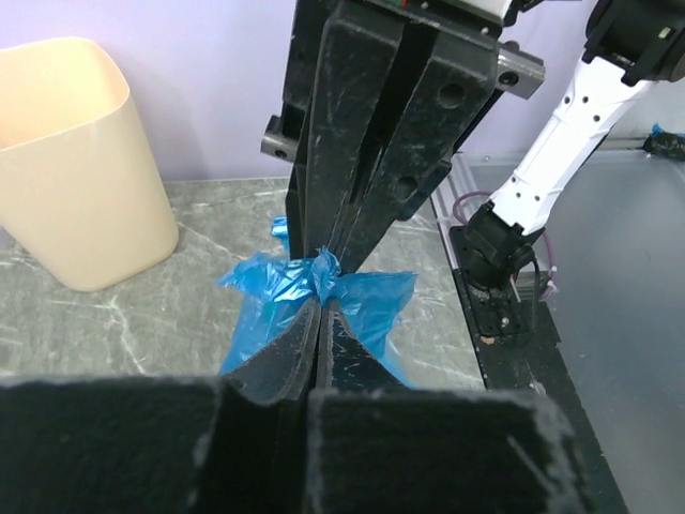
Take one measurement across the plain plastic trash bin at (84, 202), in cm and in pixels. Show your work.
Real size ≈ 32.2 cm
Opposite edges: (25, 45), (109, 284)
Size in the image = √((109 - 25)² + (284 - 45)²) = 253 px
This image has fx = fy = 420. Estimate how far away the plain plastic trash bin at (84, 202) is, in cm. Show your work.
Depth = focal length · real size / size in the image = 420 · 32.2 / 253 = 53.5 cm
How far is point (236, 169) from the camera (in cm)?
79.7
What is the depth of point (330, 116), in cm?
12.8
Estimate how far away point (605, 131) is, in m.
0.423
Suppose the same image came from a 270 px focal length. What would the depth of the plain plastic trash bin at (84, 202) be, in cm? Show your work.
Depth = focal length · real size / size in the image = 270 · 32.2 / 253 = 34.4 cm
